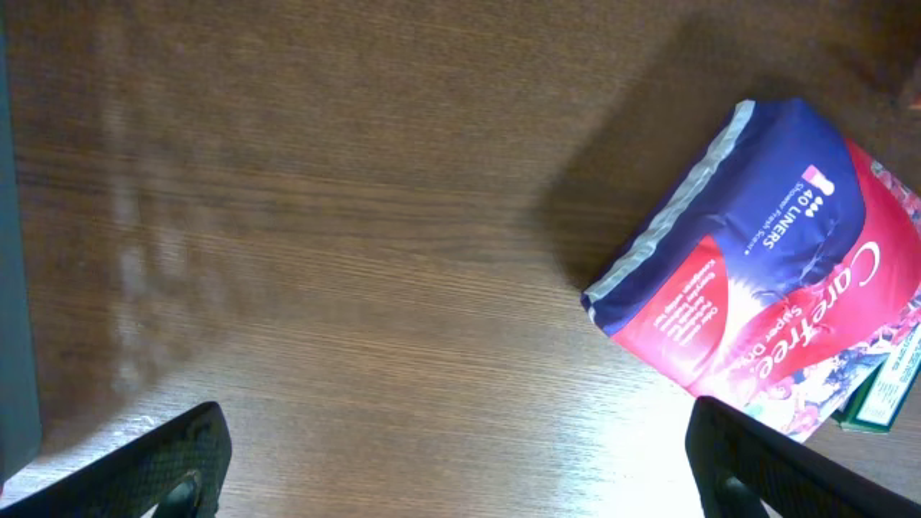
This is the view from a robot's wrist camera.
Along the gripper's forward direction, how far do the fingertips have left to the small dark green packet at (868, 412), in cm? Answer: ~11.2 cm
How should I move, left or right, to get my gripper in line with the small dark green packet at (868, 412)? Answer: right
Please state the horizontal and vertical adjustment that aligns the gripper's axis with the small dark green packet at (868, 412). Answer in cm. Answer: right 21.4 cm; down 10.6 cm
